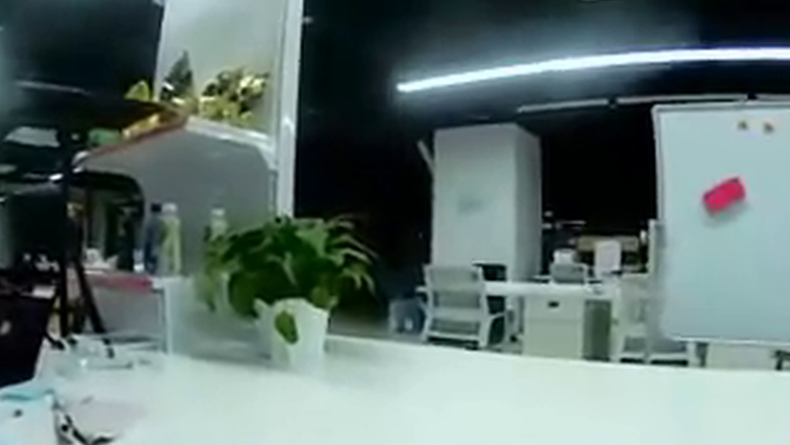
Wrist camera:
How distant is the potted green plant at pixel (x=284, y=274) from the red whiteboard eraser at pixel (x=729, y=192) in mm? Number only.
1044
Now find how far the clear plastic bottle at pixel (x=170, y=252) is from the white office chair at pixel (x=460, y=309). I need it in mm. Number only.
2556
